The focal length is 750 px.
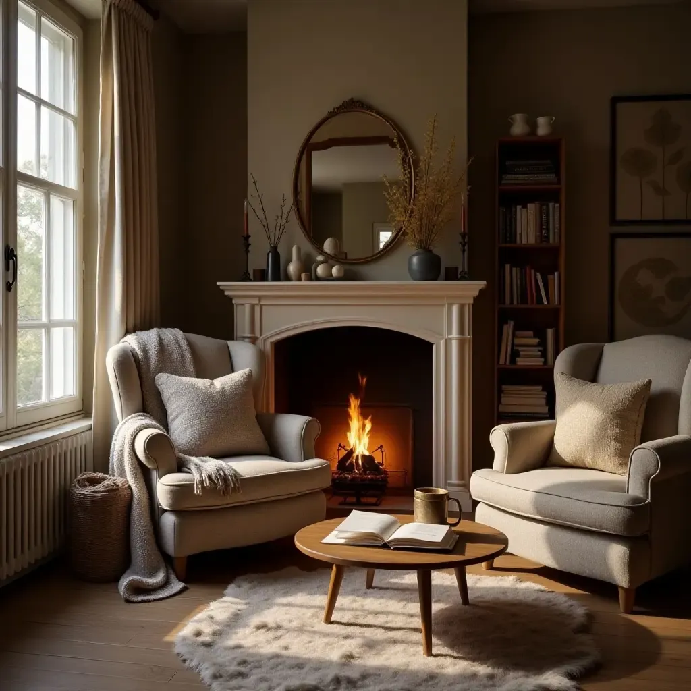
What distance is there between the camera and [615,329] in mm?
4586

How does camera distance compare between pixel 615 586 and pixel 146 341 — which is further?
pixel 146 341

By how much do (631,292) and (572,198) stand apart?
0.68m

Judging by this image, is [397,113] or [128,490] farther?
[397,113]

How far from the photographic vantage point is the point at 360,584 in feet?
10.2

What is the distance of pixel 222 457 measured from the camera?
140 inches

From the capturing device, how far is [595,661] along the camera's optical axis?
7.83ft

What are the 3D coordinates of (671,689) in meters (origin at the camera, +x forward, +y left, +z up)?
(2.25, -0.97, -1.03)

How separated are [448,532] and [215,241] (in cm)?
299

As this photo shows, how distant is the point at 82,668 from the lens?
2.38 m

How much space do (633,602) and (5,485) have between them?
98.3 inches

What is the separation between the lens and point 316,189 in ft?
14.8

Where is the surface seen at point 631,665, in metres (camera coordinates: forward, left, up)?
(2.41, -0.92, -1.02)

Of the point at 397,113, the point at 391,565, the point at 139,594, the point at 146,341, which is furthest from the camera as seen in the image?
the point at 397,113

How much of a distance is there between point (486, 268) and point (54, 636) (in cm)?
316

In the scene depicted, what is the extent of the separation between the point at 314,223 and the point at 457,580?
238 cm

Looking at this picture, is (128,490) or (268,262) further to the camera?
(268,262)

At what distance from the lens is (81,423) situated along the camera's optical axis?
367 centimetres

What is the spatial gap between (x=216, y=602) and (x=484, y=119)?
129 inches

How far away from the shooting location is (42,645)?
2551mm

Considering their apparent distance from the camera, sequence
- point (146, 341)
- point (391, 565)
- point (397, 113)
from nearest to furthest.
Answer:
point (391, 565) → point (146, 341) → point (397, 113)

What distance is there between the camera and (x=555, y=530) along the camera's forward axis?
3.04 m

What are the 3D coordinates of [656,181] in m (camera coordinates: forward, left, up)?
(4.52, -1.88, 0.99)
